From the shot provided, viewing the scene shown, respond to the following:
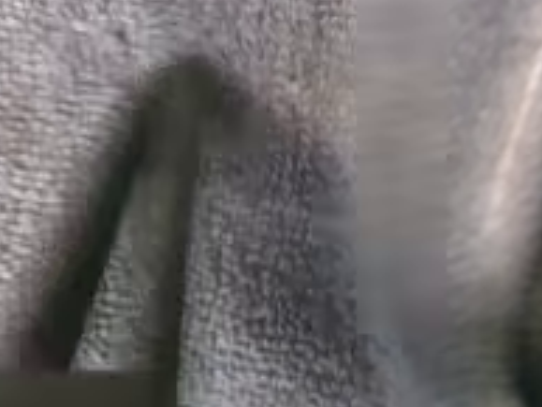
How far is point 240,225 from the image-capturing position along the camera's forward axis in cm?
12.9

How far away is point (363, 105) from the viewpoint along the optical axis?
0.382 feet

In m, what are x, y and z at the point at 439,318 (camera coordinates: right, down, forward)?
(0.023, 0.015, 0.125)

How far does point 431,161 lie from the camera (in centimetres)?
11.5

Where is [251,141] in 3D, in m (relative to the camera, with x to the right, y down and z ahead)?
(-0.003, -0.009, 0.123)

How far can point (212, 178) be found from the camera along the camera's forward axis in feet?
0.42

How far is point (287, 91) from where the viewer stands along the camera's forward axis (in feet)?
0.39

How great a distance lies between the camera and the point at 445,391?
13.1 centimetres

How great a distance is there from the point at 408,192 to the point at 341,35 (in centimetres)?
2.2

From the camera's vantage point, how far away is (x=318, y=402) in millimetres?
138

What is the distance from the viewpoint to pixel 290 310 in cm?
13.3

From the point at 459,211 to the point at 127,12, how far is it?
5.0 centimetres

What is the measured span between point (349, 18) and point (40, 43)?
43 mm

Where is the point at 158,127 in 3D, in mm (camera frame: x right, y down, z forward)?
(-15, -10, 124)

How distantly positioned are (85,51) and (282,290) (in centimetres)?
4.4

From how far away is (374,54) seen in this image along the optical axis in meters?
0.11
